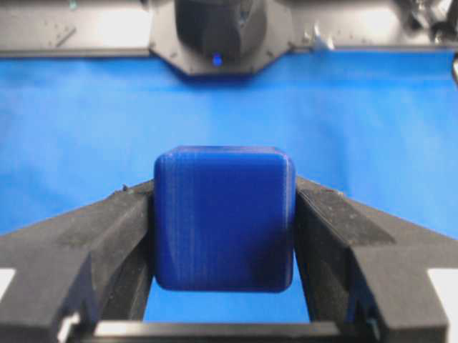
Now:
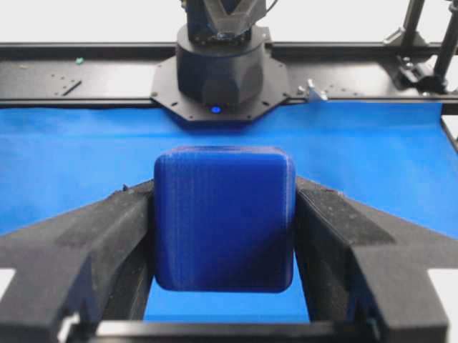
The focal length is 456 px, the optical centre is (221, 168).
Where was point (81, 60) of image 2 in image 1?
[74, 5]
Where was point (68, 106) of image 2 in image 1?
[62, 57]
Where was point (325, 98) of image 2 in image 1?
[332, 47]
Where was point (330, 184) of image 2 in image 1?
[335, 141]
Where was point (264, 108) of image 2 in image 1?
[268, 59]
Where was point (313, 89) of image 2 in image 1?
[319, 37]
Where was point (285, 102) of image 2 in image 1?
[290, 52]
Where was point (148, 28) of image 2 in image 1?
out of view
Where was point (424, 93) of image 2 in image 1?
[436, 41]
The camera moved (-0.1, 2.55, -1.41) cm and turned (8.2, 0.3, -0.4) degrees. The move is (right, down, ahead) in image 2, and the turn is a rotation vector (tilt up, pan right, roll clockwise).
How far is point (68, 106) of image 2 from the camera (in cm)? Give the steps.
Same point in image 1: (62, 57)
Lens distortion: small
Corrected for the turn = (62, 57) rotated by (-8.2, -0.3, 0.4) degrees = (64, 123)
Disparity in y = 123 - 106 = 17 px
Pixels from centre = 123 - 168 = -45 px
Depth = (focal length × move down - pixels from centre × move ahead) / disparity = (456 × 2.55 - (-45) × (-1.41)) / 17 = (1162.8 - 63.45) / 17 = 1099.35 / 17 = 64.7 cm
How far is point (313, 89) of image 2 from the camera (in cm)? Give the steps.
Same point in image 1: (319, 37)
Lens distortion: small
Corrected for the turn = (319, 37) rotated by (-8.2, -0.3, 0.4) degrees = (314, 106)
Disparity in y = 106 - 89 = 17 px
Pixels from centre = 106 - 168 = -62 px
Depth = (focal length × move down - pixels from centre × move ahead) / disparity = (456 × 2.55 - (-62) × (-1.41)) / 17 = (1162.8 - 87.42) / 17 = 1075.38 / 17 = 63.3 cm
